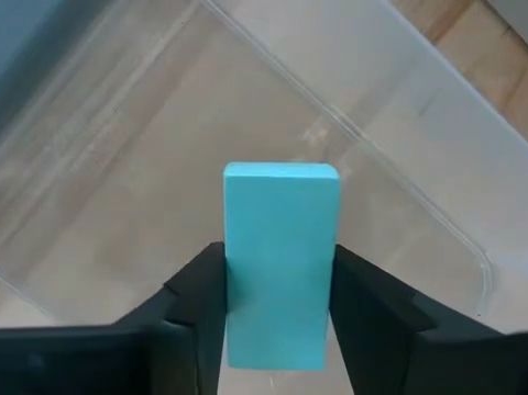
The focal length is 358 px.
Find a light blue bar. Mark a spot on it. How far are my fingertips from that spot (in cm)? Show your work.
Where the fingertips would meet: pixel (287, 263), depth ≈ 11.0 cm
Light blue bar: pixel (279, 264), depth ≈ 9.6 cm
Forward = object depth - fingertip depth = 9.6 - 11.0 = -1.4 cm
Right of the fingertips ≈ -0.4 cm
Down from the fingertips ≈ -0.2 cm
Straight-line distance = √(forward² + right² + down²) = √((-1.4)² + (-0.4)² + (-0.2)²) = 1.5 cm
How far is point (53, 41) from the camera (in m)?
0.109
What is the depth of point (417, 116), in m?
0.126
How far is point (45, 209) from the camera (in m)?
0.120
